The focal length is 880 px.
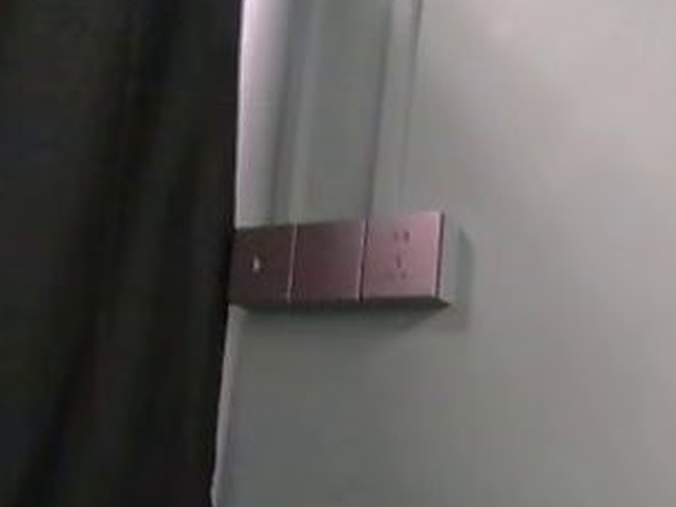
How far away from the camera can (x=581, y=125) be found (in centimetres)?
83.4

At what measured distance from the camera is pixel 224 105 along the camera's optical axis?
1042 mm

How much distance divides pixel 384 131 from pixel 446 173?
0.097 m

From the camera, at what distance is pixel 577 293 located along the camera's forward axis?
795 millimetres

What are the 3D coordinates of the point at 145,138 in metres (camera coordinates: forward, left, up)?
(0.979, 0.202, 0.122)

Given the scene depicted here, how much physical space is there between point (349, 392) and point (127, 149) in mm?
347

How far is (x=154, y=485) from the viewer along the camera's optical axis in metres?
0.921

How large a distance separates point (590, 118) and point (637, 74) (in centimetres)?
6.0

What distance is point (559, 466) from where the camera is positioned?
763mm

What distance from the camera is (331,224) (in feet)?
3.024

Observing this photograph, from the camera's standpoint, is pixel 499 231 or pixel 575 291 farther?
pixel 499 231

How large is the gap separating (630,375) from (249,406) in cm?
42.6

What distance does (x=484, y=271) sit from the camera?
855 millimetres

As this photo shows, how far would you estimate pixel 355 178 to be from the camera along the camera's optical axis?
0.970m

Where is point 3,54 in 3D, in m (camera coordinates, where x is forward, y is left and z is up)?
(0.895, 0.314, 0.189)

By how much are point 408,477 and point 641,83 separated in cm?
44.3

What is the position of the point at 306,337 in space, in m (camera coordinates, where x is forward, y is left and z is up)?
(0.954, 0.031, -0.092)

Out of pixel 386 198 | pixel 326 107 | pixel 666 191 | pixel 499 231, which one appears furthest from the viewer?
pixel 326 107

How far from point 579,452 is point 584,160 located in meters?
0.279

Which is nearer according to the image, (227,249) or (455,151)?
(455,151)

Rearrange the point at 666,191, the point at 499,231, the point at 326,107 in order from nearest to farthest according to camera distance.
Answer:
the point at 666,191
the point at 499,231
the point at 326,107

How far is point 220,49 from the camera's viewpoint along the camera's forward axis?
1.050m

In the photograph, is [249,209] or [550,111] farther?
[249,209]
